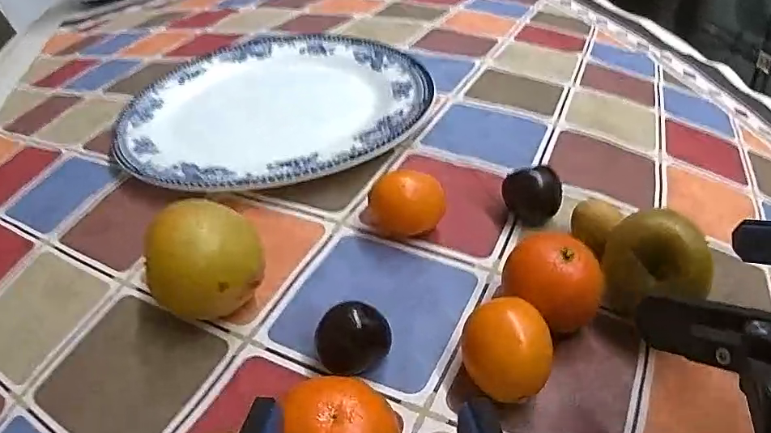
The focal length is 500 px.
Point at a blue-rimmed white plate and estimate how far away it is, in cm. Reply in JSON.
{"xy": [265, 112], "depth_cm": 31.5}
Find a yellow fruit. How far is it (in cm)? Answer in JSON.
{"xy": [202, 251], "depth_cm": 17.2}
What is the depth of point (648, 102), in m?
0.337
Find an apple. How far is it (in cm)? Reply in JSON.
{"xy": [657, 251], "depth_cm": 16.7}
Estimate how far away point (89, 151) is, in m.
0.304
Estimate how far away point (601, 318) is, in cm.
19.5
